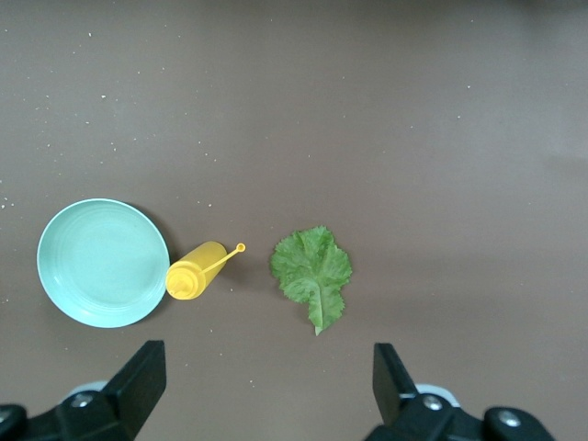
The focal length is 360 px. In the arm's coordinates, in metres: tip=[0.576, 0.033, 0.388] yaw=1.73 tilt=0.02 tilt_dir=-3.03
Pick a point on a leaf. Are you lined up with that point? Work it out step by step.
Leaf: pixel (310, 266)
Going straight down, the gripper lands at: (286, 237)
Gap right in the image ≈ 0.036 m
Gap up in the image ≈ -0.044 m
Image right, in the arm's axes = (cos(yaw), sin(yaw)) = (cos(1.73), sin(1.73)) = (-0.159, 0.987)
Image up, in the arm's axes = (-sin(yaw), cos(yaw)) = (-0.987, -0.159)
Move = gap right * image right + gap up * image up = 0.036 * (-0.159, 0.987) + (-0.044) * (-0.987, -0.159) = (0.038, 0.043) m
Target = tip + move = (0.576, 0.033) + (0.038, 0.043) = (0.614, 0.076) m
Length of the move = sqrt(0.038^2 + 0.043^2) = 0.057 m
Lined up (within 0.02 m)? 0.057 >= 0.02, so no
